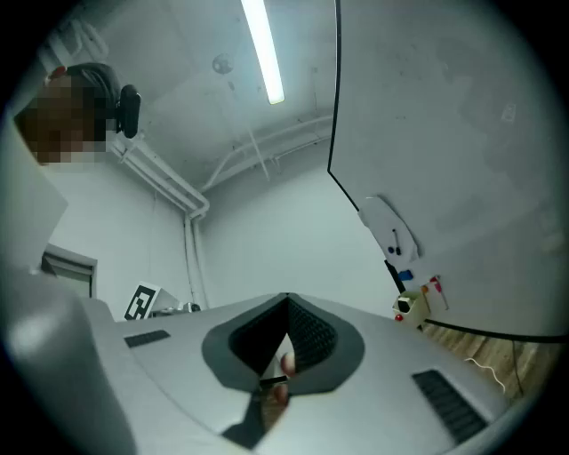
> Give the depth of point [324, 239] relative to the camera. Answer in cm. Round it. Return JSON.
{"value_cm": 187}
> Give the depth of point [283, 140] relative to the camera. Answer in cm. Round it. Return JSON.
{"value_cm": 219}
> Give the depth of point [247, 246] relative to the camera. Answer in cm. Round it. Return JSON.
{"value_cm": 202}
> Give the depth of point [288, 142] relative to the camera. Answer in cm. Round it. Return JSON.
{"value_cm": 215}
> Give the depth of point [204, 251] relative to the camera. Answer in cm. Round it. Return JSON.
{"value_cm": 209}
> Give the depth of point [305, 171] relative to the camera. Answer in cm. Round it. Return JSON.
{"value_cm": 233}
